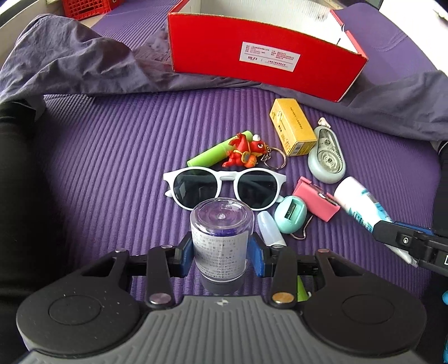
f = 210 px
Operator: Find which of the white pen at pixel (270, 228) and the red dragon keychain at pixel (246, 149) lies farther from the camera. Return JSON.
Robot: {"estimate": "red dragon keychain"}
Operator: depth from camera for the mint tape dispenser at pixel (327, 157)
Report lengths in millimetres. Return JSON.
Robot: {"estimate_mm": 235}
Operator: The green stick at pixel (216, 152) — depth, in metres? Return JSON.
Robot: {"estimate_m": 0.221}
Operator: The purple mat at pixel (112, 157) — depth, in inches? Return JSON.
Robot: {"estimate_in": 9.0}
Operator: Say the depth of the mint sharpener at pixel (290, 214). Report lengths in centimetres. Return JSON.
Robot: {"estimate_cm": 19.7}
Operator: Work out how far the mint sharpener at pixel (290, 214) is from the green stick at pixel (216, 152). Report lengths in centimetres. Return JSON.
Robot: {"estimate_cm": 9.9}
